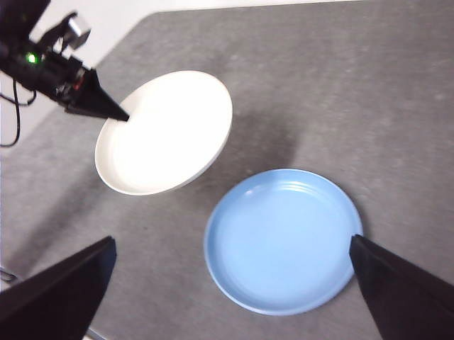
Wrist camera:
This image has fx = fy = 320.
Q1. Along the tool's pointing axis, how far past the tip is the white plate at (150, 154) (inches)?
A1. around 12.2 inches

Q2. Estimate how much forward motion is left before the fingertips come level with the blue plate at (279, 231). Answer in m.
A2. around 0.268 meters

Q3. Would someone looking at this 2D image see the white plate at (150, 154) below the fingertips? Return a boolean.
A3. false

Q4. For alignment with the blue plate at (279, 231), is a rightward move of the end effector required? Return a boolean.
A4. true

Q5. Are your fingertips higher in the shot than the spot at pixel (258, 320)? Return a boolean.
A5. true

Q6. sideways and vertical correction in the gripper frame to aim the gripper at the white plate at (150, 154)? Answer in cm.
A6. left 11.2 centimeters, then down 6.6 centimeters

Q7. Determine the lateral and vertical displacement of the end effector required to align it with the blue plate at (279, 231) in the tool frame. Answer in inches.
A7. right 2.5 inches, then down 6.4 inches

